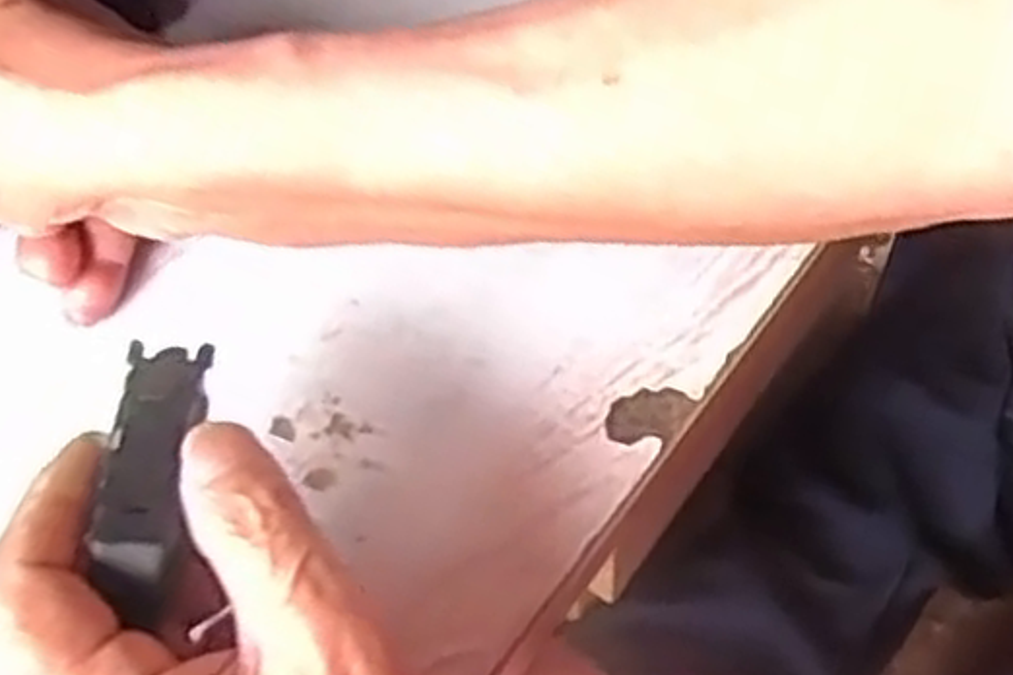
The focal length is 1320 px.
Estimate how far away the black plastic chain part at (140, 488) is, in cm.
31.0
